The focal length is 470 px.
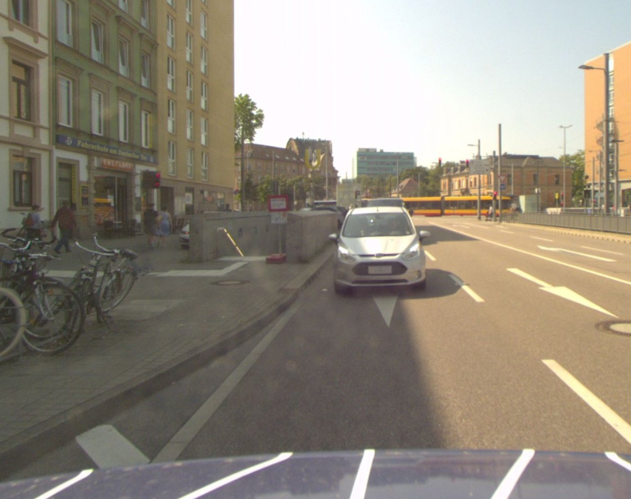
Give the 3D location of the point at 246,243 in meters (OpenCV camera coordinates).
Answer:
(-2.29, -0.23, 17.01)

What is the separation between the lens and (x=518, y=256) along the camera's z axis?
1370cm

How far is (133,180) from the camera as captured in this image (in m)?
26.6

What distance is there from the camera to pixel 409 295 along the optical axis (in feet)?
28.8

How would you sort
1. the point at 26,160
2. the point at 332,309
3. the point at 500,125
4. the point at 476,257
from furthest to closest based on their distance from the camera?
the point at 500,125 > the point at 26,160 > the point at 476,257 > the point at 332,309

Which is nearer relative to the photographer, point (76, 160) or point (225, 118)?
point (76, 160)

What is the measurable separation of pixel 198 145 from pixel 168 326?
3021 cm

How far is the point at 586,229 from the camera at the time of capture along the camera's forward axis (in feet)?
81.0

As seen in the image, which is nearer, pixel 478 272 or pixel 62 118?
pixel 478 272

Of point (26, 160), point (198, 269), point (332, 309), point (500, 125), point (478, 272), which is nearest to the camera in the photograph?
point (332, 309)

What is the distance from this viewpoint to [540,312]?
267 inches

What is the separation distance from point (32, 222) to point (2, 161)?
311cm

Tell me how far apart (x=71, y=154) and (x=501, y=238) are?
64.0 feet

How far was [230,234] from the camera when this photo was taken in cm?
1519

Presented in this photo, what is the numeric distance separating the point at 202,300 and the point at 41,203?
47.7ft

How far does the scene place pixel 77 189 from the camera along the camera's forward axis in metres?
22.1

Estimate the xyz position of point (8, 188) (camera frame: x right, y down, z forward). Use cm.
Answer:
(-1079, -222, 1813)

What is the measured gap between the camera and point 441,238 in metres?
22.0

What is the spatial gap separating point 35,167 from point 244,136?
36841mm

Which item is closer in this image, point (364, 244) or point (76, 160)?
point (364, 244)

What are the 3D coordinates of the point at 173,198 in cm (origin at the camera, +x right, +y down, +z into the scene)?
(-892, -339, 3172)

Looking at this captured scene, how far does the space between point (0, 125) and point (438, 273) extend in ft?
53.0

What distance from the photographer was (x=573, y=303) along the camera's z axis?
23.9 ft
